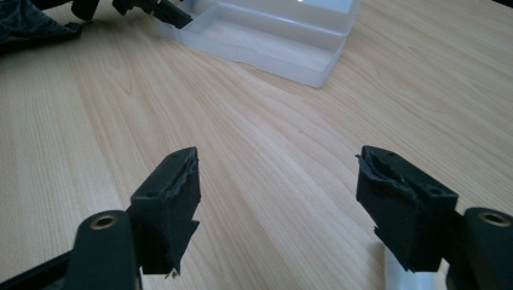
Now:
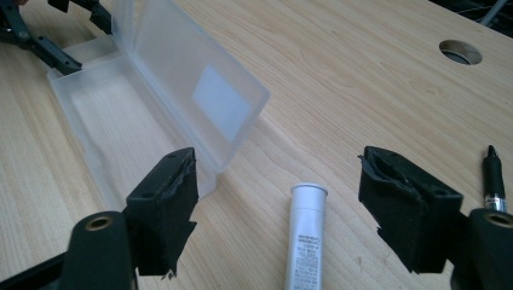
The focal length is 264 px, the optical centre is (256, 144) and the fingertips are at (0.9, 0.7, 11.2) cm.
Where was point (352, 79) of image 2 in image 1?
[440, 102]
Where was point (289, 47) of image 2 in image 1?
[363, 65]
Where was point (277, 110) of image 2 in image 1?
[355, 136]
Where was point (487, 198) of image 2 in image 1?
out of view
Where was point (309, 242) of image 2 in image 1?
out of view
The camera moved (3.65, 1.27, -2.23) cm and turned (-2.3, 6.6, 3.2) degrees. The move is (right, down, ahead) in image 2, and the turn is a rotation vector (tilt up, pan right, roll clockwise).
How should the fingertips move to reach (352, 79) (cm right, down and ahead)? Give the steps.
In image 1: (440, 102)
Lens distortion: small
With the camera's turn undone = (440, 102) rotated by (2.3, -6.6, -3.2) degrees = (397, 86)
Shift in x = 397 - 352 = 45 px
Pixels from centre = 397 - 256 = 141 px
Depth = (focal length * move right - pixels from centre * move ahead) / shift = (264 * 3.65 - 141 * (-2.23)) / 45 = (963.6 - (-314.43)) / 45 = 1278.03 / 45 = 28.4 cm
Right of the camera: about 10.5 cm
Down from the camera: about -7.1 cm
From the fingertips = (right, down, depth) - fingertips = (10.5, -7.1, 28.4) - (0.9, 0.7, 11.2) = (9.6, -7.8, 17.2) cm
Between the fingers? no
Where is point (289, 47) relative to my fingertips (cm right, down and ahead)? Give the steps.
In image 1: (363, 65)
Lens distortion: small
With the camera's turn undone = (363, 65) rotated by (2.3, -6.6, -3.2) degrees = (326, 52)
Shift in x = 326 - 289 = 37 px
Pixels from centre = 326 - 256 = 70 px
Depth = (focal length * move right - pixels from centre * move ahead) / shift = (264 * 3.65 - 70 * (-2.23)) / 37 = (963.6 - (-156.1)) / 37 = 1119.7 / 37 = 30.3 cm
Right of the camera = (x - centre x) * depth / focal length = (289 - 256) * 30.3 / 264 = 3.8 cm
Down from the camera = (y - centre y) * depth / focal length = (47 - 144) * 30.3 / 264 = -11.1 cm
From the fingertips = (right, down, depth) - fingertips = (3.8, -11.1, 30.3) - (0.9, 0.7, 11.2) = (2.9, -11.8, 19.1) cm
Between the fingers? no
